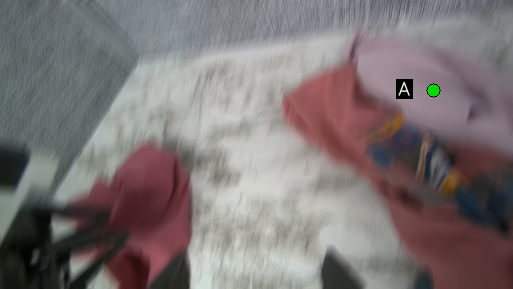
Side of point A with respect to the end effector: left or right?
Right

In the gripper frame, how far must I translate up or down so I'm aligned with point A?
4.9 centimetres up

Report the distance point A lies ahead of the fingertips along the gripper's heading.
About 10.9 centimetres

